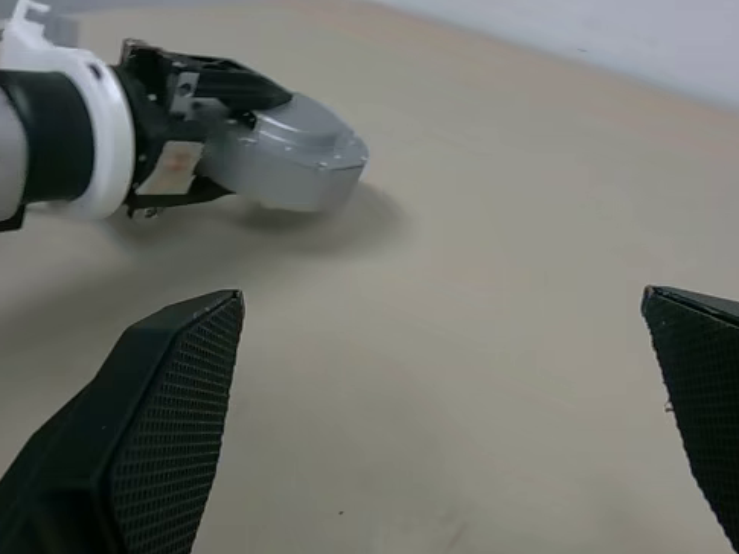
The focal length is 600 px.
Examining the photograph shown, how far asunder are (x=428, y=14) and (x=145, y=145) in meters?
0.668

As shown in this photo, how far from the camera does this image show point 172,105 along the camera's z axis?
23.5 centimetres

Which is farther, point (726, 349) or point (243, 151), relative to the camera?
point (243, 151)

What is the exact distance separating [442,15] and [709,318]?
0.827 m

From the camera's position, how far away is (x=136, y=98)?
9.03 inches

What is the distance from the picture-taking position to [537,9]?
2.454 feet

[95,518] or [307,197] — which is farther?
[307,197]

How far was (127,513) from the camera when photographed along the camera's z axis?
0.062 metres

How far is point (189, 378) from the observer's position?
7.9 cm

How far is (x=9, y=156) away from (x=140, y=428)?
0.563 feet

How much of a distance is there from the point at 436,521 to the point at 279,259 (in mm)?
144

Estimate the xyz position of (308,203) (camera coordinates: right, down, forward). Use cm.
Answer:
(-2.9, -3.6, 29.2)

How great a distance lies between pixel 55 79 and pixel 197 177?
0.244ft

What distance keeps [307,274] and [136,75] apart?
113 mm

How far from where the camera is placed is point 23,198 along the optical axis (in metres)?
0.212

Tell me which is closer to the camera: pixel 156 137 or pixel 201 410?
pixel 201 410

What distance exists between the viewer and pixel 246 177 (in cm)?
27.6

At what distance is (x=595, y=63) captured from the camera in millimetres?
676

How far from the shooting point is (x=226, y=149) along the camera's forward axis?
0.267m

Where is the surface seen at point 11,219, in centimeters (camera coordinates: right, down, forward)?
(-12.9, -2.1, 21.7)

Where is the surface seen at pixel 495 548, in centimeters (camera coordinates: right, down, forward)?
(3.9, 8.3, 18.8)

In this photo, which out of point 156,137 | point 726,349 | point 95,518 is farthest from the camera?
point 156,137

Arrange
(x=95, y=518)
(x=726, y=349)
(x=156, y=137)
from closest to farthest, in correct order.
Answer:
1. (x=95, y=518)
2. (x=726, y=349)
3. (x=156, y=137)
